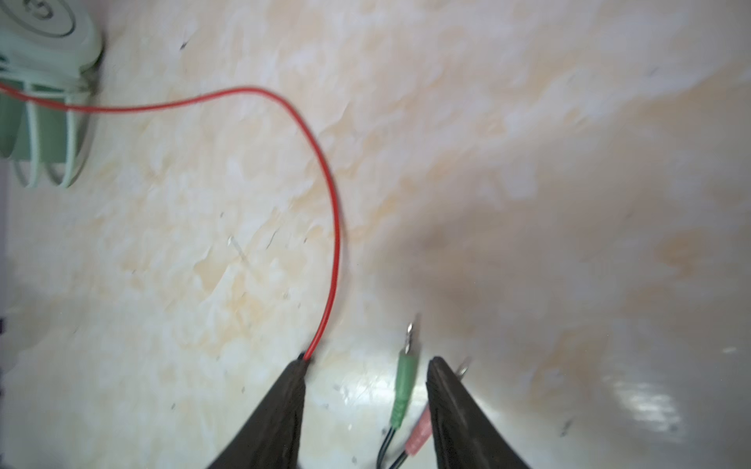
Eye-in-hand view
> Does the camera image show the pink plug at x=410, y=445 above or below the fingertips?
below
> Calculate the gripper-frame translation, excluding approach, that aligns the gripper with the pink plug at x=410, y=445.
2.4 cm right, 6.1 cm down
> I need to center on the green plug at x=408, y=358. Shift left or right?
right
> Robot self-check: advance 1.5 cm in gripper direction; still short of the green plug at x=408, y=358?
yes
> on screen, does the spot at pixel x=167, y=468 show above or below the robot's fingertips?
below
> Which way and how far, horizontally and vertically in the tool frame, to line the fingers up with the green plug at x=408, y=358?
2.3 cm right, 2.8 cm down
